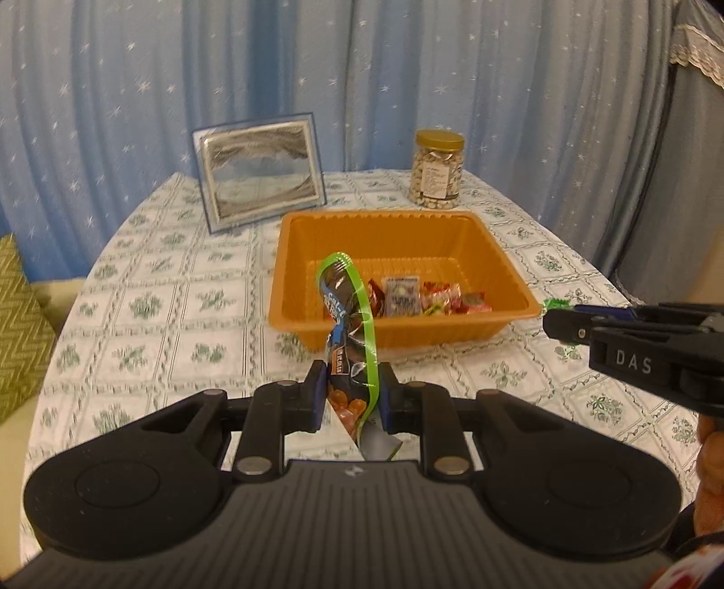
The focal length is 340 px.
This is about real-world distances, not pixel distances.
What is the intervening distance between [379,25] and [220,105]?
1.372 feet

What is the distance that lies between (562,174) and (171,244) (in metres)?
1.24

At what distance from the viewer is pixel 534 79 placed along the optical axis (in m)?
0.77

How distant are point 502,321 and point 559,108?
33.73 inches

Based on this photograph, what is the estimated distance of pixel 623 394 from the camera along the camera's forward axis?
0.933 feet

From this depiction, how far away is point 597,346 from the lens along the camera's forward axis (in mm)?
121

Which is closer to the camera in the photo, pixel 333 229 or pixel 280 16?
pixel 333 229

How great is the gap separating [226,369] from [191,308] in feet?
0.37

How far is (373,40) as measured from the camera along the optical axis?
625 mm

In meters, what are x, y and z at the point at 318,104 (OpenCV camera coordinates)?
(-0.077, -0.411, 0.685)

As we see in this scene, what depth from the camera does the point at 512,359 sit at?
1.111 ft

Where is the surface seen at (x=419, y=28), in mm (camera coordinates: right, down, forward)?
(165, -636, 643)

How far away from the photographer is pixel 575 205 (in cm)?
113.3

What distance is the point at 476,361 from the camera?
33.8 centimetres

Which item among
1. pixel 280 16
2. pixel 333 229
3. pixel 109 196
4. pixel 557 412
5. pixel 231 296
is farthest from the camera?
pixel 109 196

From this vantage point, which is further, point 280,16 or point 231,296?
point 280,16

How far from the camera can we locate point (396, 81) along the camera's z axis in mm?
747

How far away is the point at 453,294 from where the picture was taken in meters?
0.38

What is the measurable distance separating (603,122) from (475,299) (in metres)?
1.16

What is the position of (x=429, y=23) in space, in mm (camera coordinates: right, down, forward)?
(187, -644, 627)

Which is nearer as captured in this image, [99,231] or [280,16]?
[280,16]

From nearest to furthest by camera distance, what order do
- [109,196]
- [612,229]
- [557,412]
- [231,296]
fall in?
[557,412] < [231,296] < [109,196] < [612,229]

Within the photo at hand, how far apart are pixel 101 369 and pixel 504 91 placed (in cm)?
111.5
